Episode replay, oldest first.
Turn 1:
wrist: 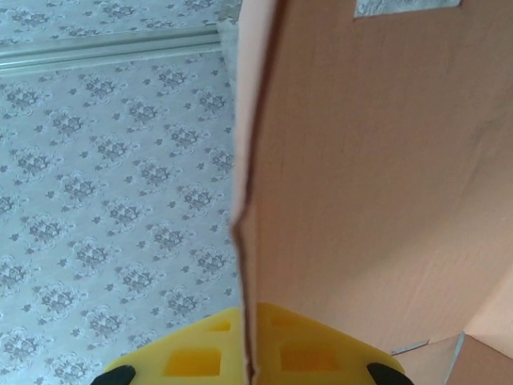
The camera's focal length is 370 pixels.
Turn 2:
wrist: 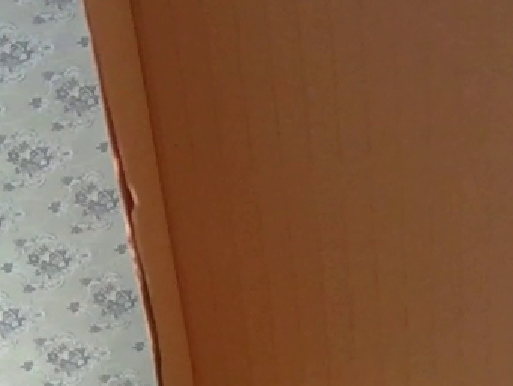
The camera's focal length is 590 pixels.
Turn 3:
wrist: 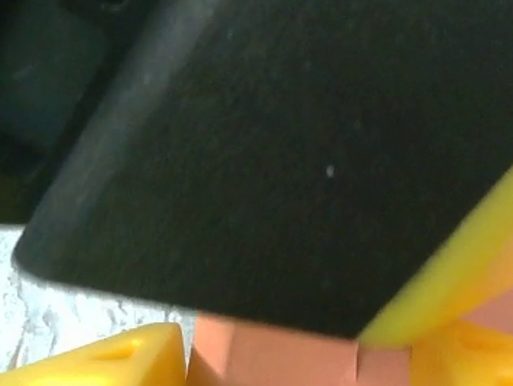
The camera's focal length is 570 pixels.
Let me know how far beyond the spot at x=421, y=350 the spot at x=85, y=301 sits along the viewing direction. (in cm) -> ~14.5 cm.
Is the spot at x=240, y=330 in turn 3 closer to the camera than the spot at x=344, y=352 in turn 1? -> No.
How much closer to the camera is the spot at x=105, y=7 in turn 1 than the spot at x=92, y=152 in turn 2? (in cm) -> 8.7 cm.
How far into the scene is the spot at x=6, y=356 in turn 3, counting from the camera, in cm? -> ~21.8 cm.
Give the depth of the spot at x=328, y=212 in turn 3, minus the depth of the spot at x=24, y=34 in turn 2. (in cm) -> -57.9 cm.
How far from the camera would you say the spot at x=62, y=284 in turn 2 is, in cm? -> ~63.7 cm.
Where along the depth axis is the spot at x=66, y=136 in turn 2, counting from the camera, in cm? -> ~63.8 cm.
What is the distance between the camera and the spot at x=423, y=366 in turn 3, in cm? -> ~8.8 cm.
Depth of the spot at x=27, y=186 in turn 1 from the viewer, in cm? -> ~59.8 cm.
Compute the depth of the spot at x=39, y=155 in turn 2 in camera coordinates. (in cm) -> ~63.3 cm.
